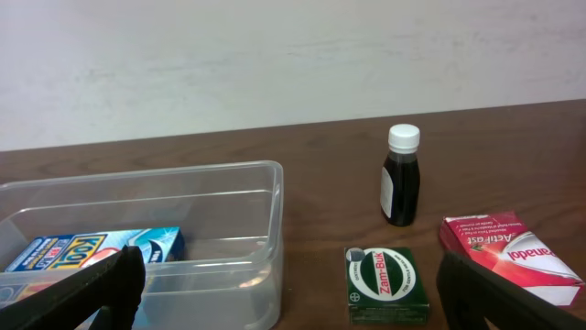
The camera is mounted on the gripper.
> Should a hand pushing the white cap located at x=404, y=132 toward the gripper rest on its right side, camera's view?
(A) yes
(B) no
A
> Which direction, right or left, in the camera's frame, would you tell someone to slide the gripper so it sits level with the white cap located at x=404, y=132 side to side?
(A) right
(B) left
A
